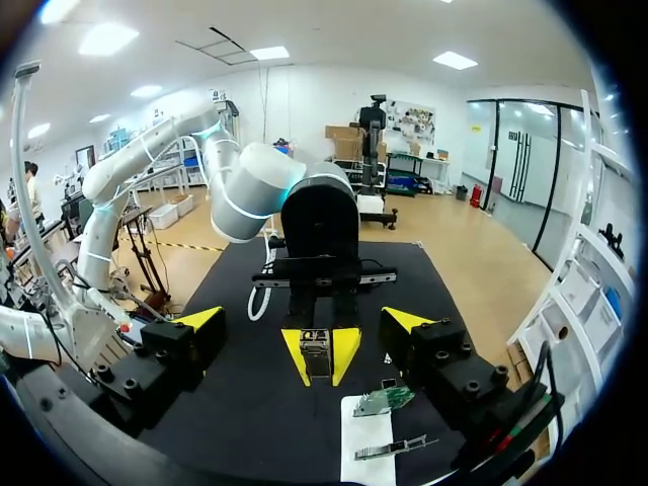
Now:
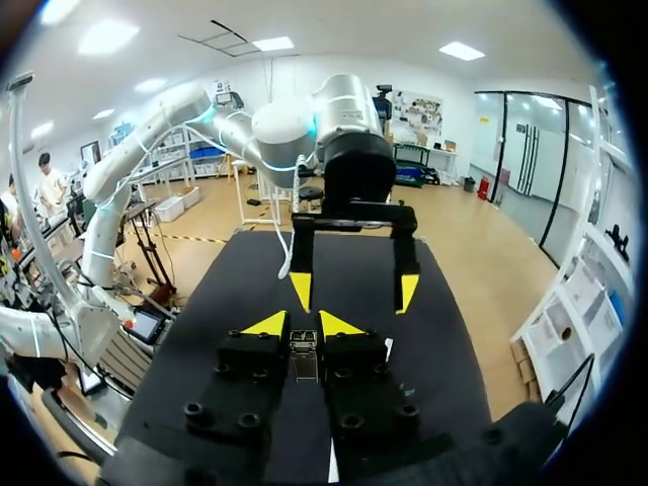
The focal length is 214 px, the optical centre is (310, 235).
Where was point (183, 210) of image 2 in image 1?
[177, 217]
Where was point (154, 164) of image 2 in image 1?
[149, 171]
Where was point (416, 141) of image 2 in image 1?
[409, 150]
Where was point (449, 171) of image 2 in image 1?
[441, 180]
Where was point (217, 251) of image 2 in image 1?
[213, 259]
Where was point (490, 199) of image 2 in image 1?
[483, 207]
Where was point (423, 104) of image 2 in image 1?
[416, 114]
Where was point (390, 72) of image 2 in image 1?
[384, 82]
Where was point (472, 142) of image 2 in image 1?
[464, 150]
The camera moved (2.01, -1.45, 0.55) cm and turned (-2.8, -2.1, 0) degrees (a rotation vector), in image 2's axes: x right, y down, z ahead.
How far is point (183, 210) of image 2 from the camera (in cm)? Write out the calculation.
In image 1: (177, 217)
Lens distortion: too large to triangulate
Estimated depth ~ 271.1 cm
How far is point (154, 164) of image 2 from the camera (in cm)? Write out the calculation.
In image 1: (149, 171)
Lens distortion: too large to triangulate
Estimated depth ~ 244.2 cm
